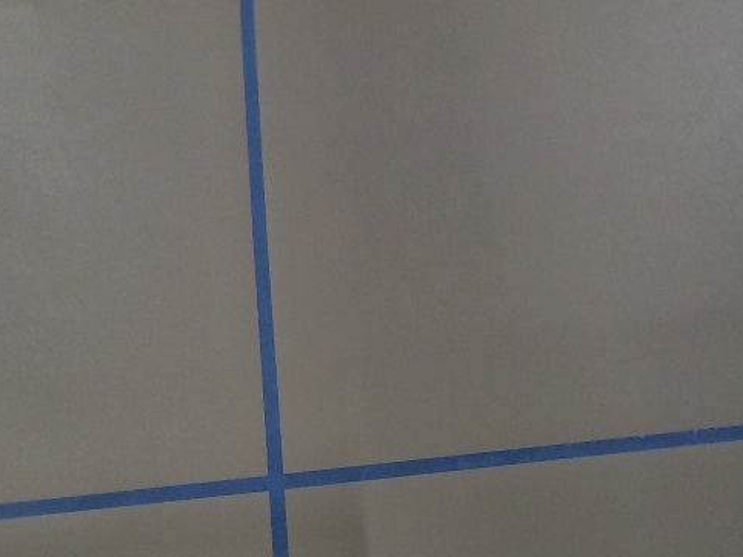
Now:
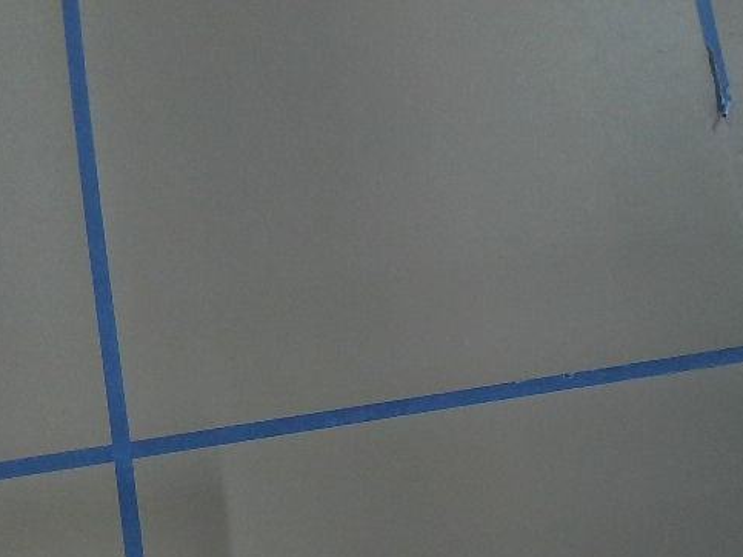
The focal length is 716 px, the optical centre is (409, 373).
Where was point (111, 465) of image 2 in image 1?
[266, 494]
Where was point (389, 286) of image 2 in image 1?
[522, 343]
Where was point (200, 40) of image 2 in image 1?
[361, 122]
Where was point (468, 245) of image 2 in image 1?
[596, 307]
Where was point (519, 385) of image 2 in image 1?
[643, 440]
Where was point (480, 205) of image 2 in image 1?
[609, 271]
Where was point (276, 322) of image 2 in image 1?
[417, 371]
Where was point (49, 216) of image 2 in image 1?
[226, 271]
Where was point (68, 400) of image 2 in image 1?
[232, 433]
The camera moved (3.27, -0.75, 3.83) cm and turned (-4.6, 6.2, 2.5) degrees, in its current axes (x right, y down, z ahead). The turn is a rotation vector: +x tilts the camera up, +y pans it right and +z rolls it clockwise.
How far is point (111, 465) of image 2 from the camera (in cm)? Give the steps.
Match in image 1: (266, 494)
Lens distortion: small
With the camera's turn undone = (266, 494) rotated by (4.6, -6.2, -2.5) degrees = (190, 446)
Disparity in x = 190 − 111 = 79 px
Pixels from centre = 190 − 409 = -219 px
Depth = (focal length × move right − pixels from centre × move ahead) ÷ disparity = (716 × 3.27 − (-219) × 3.83) ÷ 79 = (2341.32 − (-838.77)) ÷ 79 = 3180.09 ÷ 79 = 40.3 cm
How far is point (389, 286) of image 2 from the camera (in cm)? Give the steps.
Match in image 1: (522, 343)
Lens distortion: small
With the camera's turn undone = (522, 343) rotated by (4.6, -6.2, -2.5) degrees = (441, 282)
Disparity in x = 441 − 389 = 52 px
Pixels from centre = 441 − 409 = 32 px
Depth = (focal length × move right − pixels from centre × move ahead) ÷ disparity = (716 × 3.27 − 32 × 3.83) ÷ 52 = (2341.32 − 122.56) ÷ 52 = 2218.76 ÷ 52 = 42.7 cm
